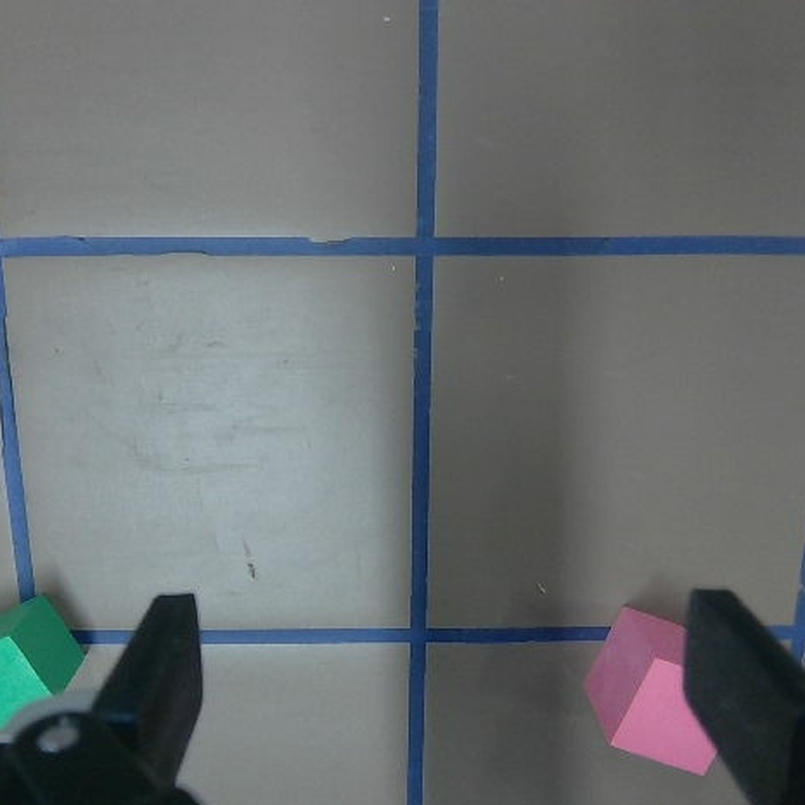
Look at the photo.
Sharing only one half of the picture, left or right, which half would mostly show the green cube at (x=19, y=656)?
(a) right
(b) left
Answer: b
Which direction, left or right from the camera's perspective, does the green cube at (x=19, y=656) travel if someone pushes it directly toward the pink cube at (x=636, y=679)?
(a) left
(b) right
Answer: b
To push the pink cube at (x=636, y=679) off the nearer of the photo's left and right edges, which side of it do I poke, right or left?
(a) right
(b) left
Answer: b
